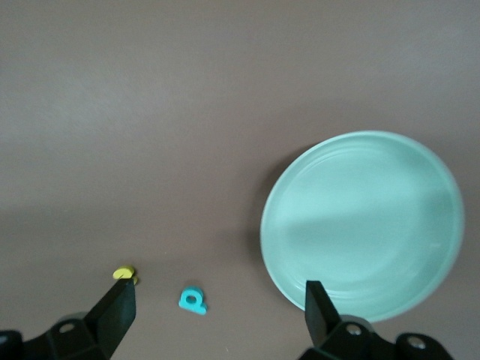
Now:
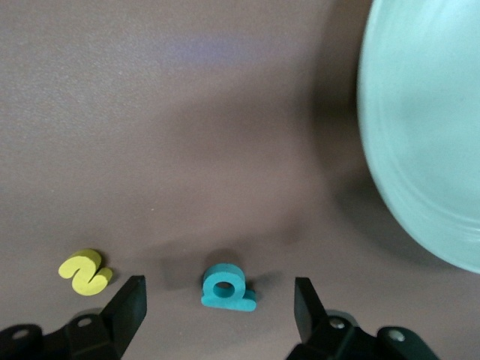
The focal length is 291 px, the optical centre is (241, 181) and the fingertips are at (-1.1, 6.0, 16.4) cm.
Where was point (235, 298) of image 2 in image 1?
[196, 305]
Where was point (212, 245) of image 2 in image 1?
[190, 276]
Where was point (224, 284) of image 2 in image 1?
[192, 297]
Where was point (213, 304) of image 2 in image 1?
[184, 307]
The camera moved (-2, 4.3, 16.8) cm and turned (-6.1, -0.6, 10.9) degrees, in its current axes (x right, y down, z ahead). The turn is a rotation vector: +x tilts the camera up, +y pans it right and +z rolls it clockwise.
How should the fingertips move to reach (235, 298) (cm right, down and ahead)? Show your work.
In image 1: (196, 305)
Lens distortion: small
With the camera's turn undone = (196, 305) rotated by (6.1, 0.6, -10.9) degrees = (221, 276)
Shift in y = 276 − 298 = -22 px
Pixels from centre = 276 − 181 = 95 px
Depth = (focal length × move down − pixels from centre × move ahead) / shift = (291 × 4.3 − 95 × 16.8) / (-22) = (1251.3 − 1596) / (-22) = -344.7 / (-22) = 15.7 cm
Right of the camera = (x − centre x) × depth / focal length = (235 − 241) × 15.7 / 291 = -0.3 cm
Down from the camera = (y − centre y) × depth / focal length = (298 − 181) × 15.7 / 291 = 6.3 cm
From the fingertips = (right, down, depth) − fingertips = (-0.3, 6.3, 15.7) − (-1.1, 6.0, 16.4) = (0.8, 0.3, -0.7) cm
If I closed now, would that point be between the fingertips? yes
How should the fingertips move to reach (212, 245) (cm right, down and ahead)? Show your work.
In image 1: (190, 276)
Lens distortion: small
With the camera's turn undone = (190, 276) rotated by (6.1, 0.6, -10.9) degrees = (210, 250)
Shift in y = 250 − 245 = 5 px, too small to triangulate
Depth ≈ 15.9 cm
Right of the camera = (x − centre x) × depth / focal length = (212 − 241) × 15.9 / 291 = -1.6 cm
Down from the camera = (y − centre y) × depth / focal length = (245 − 181) × 15.9 / 291 = 3.5 cm
From the fingertips = (right, down, depth) − fingertips = (-1.6, 3.5, 15.9) − (-1.1, 6.0, 16.4) = (-0.5, -2.5, -0.5) cm
If I closed now, would that point be between the fingertips? no
